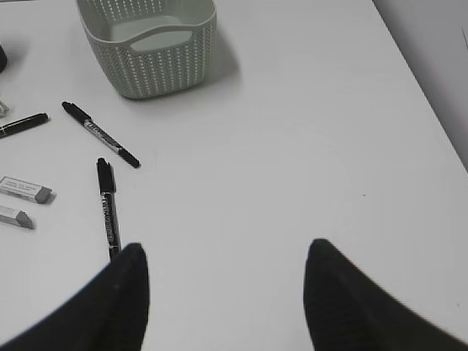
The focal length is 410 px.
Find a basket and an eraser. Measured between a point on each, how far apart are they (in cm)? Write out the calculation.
Basket: at (152, 45), depth ≈ 49.0 cm
Eraser: at (8, 185), depth ≈ 42.5 cm
Difference across the image ≈ 21.3 cm
Depth difference = 49.0 − 42.5 = 6.5 cm
Total distance = √(difference across the image² + depth difference²) = √(21.3² + 6.5²) = 22.3 cm
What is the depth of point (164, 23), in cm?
61.0
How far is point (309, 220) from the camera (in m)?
0.403
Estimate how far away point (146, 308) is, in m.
0.116
